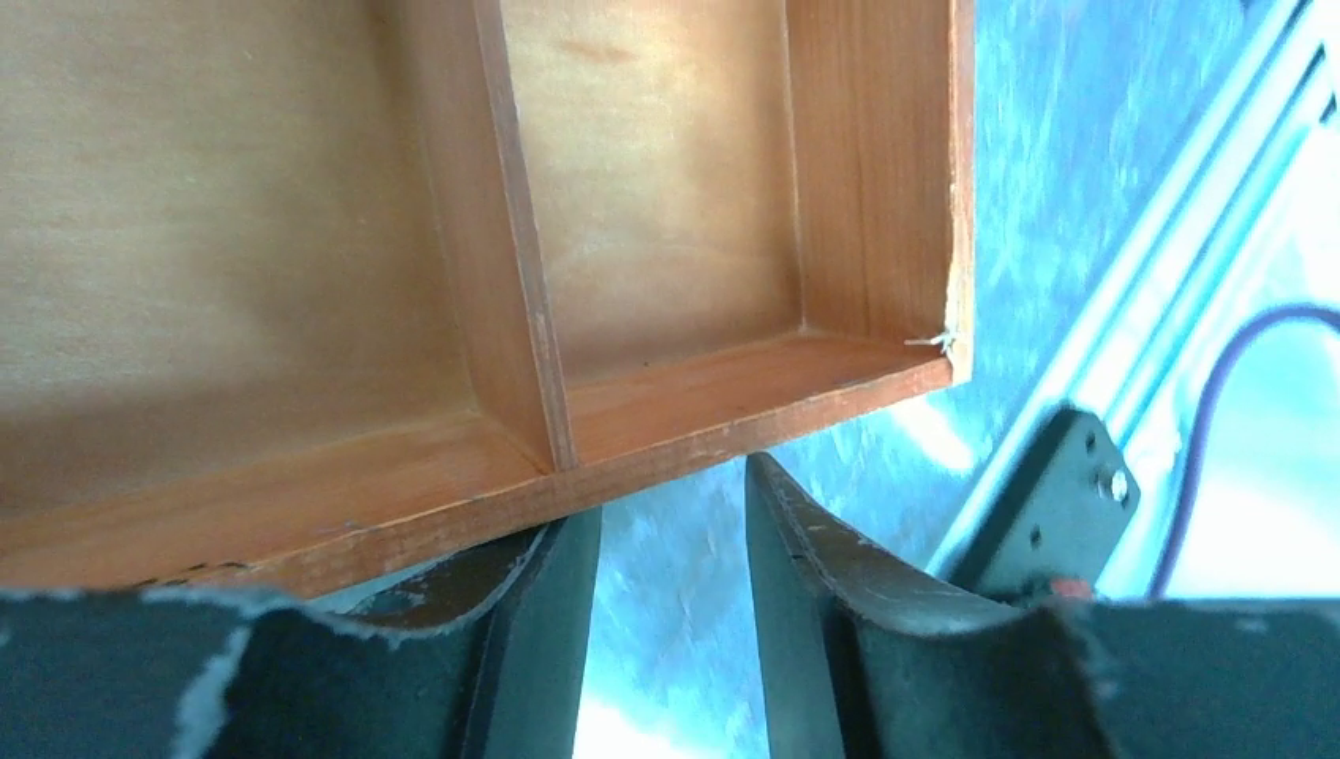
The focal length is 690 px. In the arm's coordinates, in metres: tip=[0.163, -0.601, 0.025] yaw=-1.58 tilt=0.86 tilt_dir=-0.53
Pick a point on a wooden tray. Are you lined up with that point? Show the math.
Wooden tray: pixel (459, 260)
Going straight down, the gripper lands at: (658, 460)
Error right in the picture ≈ -0.043 m
Error up in the picture ≈ 0.045 m
Picture right, in the arm's axes = (cos(yaw), sin(yaw)) = (cos(-1.58), sin(-1.58)) = (-0.009, -1.000)
Picture up, in the arm's axes = (-sin(yaw), cos(yaw)) = (1.000, -0.009)
Move = error right × picture right + error up × picture up = -0.043 × (-0.009, -1.000) + 0.045 × (1.000, -0.009) = (0.045, 0.043) m
New position = tip + move = (0.163, -0.601) + (0.045, 0.043) = (0.208, -0.558) m
Length of the move = √(0.045² + 0.043²) = 0.062 m
Lined up (within 0.02 m)? 0.062 ≥ 0.02, so no
